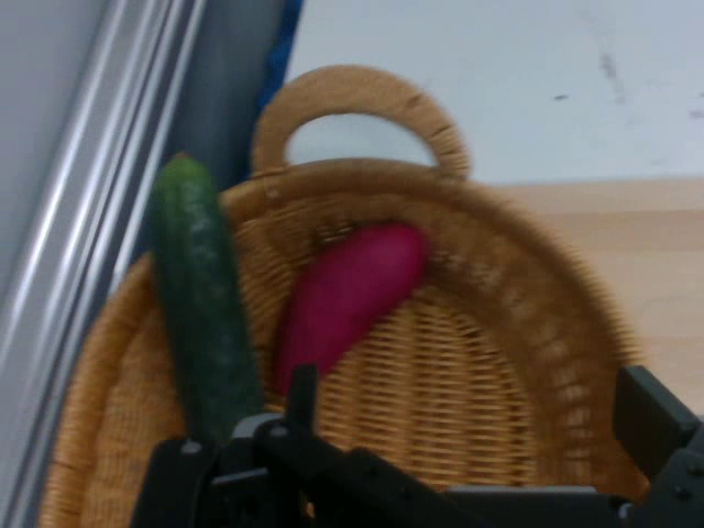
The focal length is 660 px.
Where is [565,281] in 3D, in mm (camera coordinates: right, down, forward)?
(97, 8, 304)

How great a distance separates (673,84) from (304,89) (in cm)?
24.6

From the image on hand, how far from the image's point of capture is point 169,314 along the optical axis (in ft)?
1.01

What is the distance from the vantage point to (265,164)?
0.33 metres

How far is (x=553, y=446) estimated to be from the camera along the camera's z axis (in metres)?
0.32

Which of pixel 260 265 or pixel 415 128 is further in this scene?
pixel 260 265

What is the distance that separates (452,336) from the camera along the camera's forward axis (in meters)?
0.36

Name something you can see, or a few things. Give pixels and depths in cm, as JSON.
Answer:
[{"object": "wicker basket", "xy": [528, 285], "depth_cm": 32.4}, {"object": "purple sweet potato", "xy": [347, 292], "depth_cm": 33.3}, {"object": "cucumber", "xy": [204, 308], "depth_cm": 30.2}]

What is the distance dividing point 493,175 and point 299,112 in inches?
6.22

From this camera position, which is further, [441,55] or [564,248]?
[441,55]

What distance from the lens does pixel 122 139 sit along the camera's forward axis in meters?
0.54

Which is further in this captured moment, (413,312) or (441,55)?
(441,55)

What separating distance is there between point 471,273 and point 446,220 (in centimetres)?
3.3

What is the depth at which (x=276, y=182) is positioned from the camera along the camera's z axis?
337 millimetres

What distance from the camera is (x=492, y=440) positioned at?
335mm

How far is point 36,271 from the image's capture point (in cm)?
51.2

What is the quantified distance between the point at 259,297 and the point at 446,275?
103mm

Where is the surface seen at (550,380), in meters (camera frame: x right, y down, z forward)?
(0.096, 0.057, 0.326)
